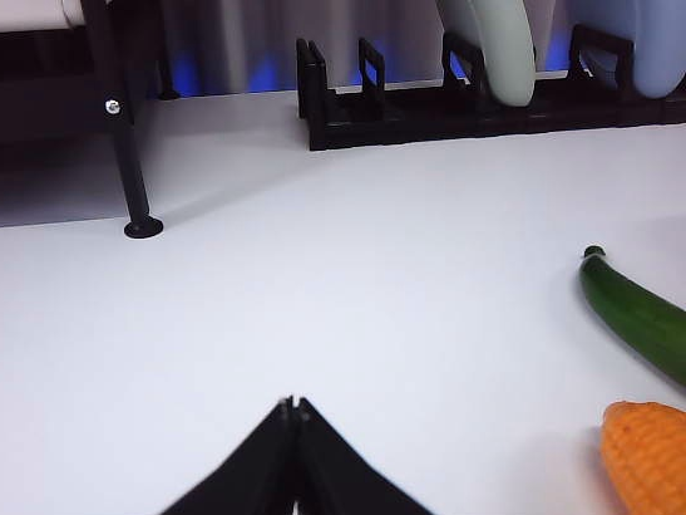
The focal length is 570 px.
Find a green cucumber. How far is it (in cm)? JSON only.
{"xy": [651, 323], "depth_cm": 28.0}
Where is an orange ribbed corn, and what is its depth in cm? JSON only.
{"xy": [642, 446], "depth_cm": 20.3}
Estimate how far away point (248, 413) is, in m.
0.274
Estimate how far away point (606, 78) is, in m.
0.596
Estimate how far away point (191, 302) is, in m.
0.354
